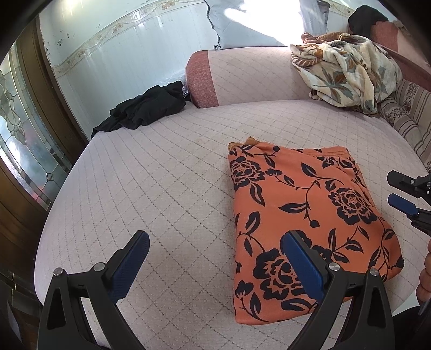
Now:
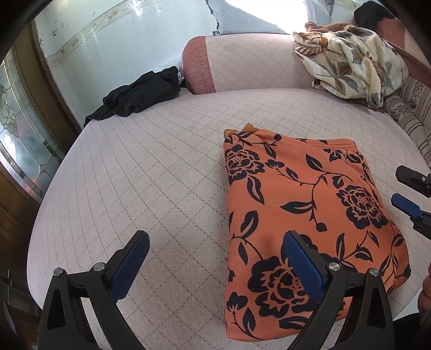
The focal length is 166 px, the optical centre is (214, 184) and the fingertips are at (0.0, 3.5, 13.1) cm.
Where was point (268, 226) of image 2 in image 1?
[268, 224]
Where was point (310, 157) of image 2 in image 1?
[306, 165]
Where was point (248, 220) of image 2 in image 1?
[252, 219]
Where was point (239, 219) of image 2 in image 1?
[244, 218]
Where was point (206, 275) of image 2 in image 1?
[216, 271]
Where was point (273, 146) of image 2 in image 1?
[272, 157]
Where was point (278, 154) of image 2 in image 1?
[277, 164]
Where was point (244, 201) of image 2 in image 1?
[248, 204]
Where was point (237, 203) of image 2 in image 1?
[242, 206]
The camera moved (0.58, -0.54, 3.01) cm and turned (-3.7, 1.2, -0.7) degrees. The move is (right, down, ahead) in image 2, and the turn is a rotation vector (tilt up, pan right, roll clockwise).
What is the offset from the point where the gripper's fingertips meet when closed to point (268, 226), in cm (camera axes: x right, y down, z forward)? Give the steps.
Same point in image 1: (268, 224)
Lens distortion: small
Without the rotation = (268, 224) rotated by (3.7, -1.2, 0.7) degrees = (263, 213)
Shift in y = 213 − 226 = -13 px
Pixels from centre = 213 − 184 = 29 px
Depth = (focal length × move down − pixels from centre × move ahead) / shift = (166 × (-0.54) − 29 × 3.01) / (-13) = (-89.64 − 87.29) / (-13) = -176.93 / (-13) = 13.6 cm
Right of the camera ≈ 4.6 cm
Down from the camera ≈ 3.6 cm
From the fingertips = (right, down, depth) − fingertips = (4.6, 3.6, 13.6) − (0.0, 3.5, 13.1) = (4.6, 0.1, 0.5) cm
Would the fingertips close on that exact spot? maybe
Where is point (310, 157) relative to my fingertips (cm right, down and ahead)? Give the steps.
Same point in image 1: (306, 165)
Lens distortion: too large to triangulate
Depth ≈ 19.1 cm
Right of the camera ≈ 12.7 cm
Down from the camera ≈ -3.7 cm
From the fingertips = (right, down, depth) − fingertips = (12.7, -3.7, 19.1) − (0.0, 3.5, 13.1) = (12.7, -7.2, 6.0) cm
Would the fingertips close on that exact spot? no
